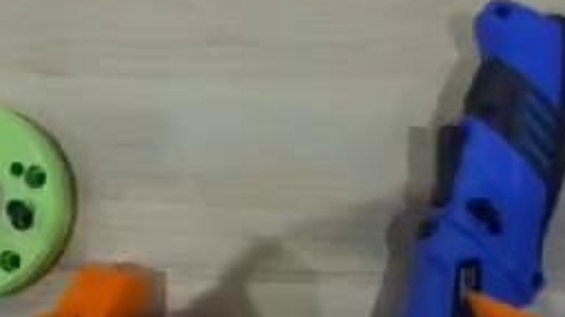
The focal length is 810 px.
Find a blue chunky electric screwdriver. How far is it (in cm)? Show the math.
Position in the image: (504, 149)
Opposite edges: (413, 260), (537, 287)
Size in the image = sqrt((537 - 413)**2 + (287 - 260)**2) = 127 px
Real size ~ 5.1 cm
Distance from the camera = focal length * real size / size in the image = 810 * 5.1 / 127 = 32.5 cm
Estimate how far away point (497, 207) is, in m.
0.33
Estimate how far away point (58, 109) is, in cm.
37.3
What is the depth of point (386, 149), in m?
0.37
